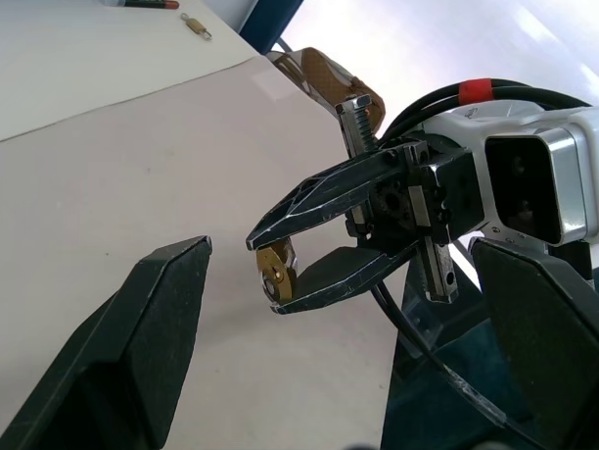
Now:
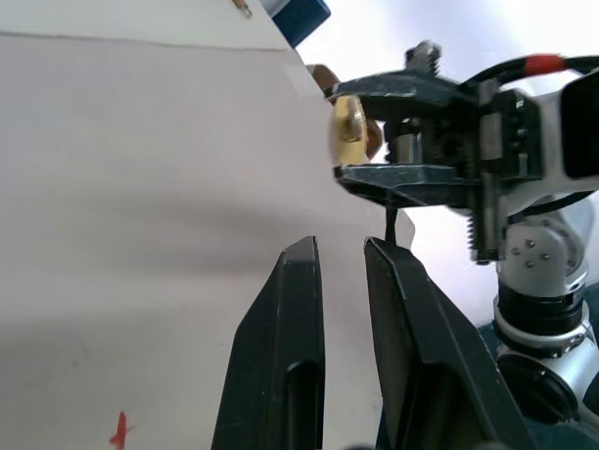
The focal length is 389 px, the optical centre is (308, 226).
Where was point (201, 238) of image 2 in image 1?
hidden
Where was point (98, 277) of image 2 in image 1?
hidden
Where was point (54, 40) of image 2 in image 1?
[26, 137]
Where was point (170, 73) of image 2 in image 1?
[137, 127]
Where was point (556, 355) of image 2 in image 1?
hidden
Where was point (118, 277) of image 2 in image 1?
hidden
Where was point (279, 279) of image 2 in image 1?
on the gripper
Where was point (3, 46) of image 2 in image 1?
out of view
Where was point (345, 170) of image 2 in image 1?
moved
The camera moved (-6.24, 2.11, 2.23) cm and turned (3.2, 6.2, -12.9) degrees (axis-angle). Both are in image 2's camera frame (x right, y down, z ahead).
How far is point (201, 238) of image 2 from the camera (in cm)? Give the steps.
In image 1: hidden, so can't triangulate
Depth by eye ≈ 27.6 cm
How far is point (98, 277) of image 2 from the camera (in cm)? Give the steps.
In image 1: hidden, so can't triangulate
Depth by eye ≈ 20.2 cm
